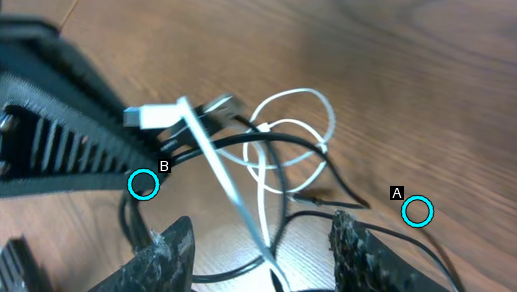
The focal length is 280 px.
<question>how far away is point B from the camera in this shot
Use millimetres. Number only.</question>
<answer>128</answer>
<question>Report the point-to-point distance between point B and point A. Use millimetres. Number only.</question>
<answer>255</answer>
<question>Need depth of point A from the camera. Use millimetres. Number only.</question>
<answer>269</answer>
